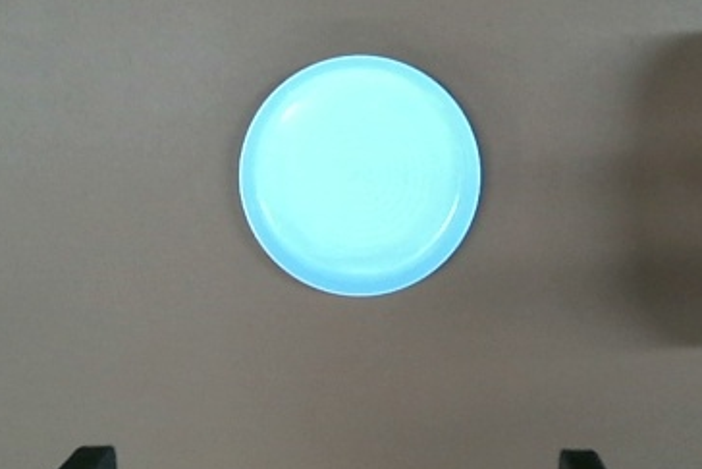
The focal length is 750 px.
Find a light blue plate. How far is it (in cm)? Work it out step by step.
Pixel: (359, 153)
Opposite edges: (240, 175), (481, 175)
Size in pixels = 481 - 240 = 241 px
Actual size ≈ 18.6 cm
Depth = focal length * actual size / size in pixels = 750 * 18.6 / 241 = 57.9 cm
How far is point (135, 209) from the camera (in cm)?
58.8
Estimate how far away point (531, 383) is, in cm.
62.0
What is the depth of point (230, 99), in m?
0.579
